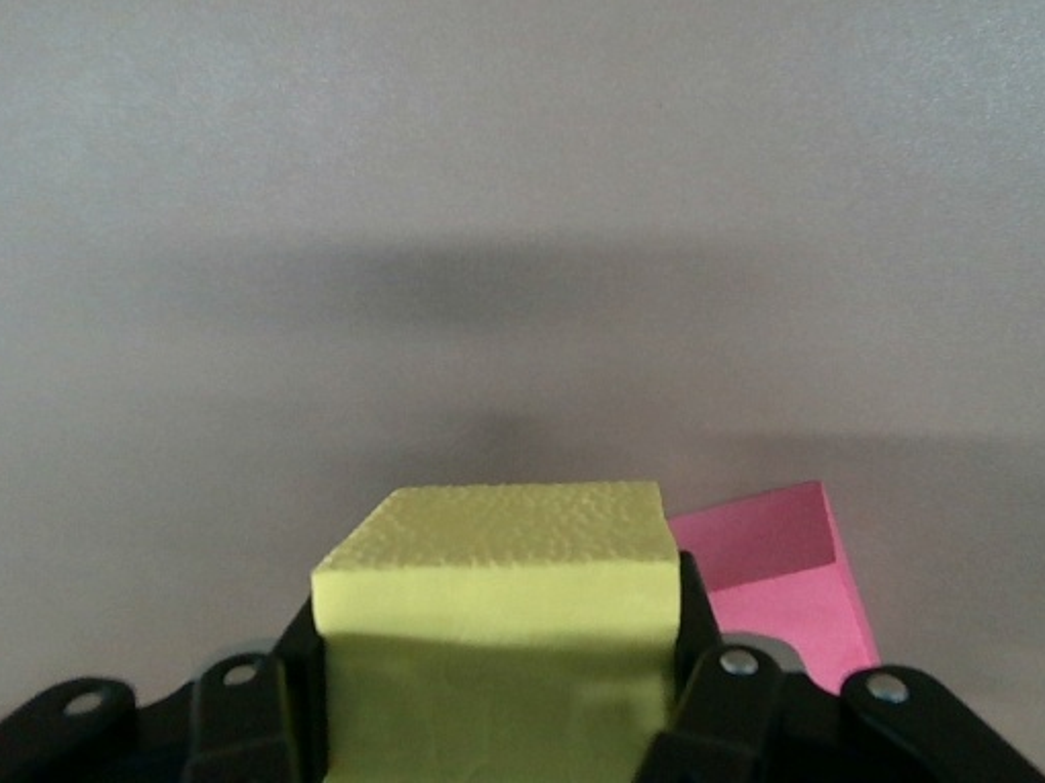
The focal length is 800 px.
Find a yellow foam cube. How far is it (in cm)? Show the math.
Position in the image: (500, 620)
Opposite edges: (320, 632), (675, 632)
Size in the image = 675 − 320 = 355 px
Real size ≈ 5.6 cm
Depth = focal length × real size ÷ size in the image = 800 × 5.6 ÷ 355 = 12.6 cm
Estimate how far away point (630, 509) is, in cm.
15.2
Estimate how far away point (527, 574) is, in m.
0.121
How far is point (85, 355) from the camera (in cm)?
32.4
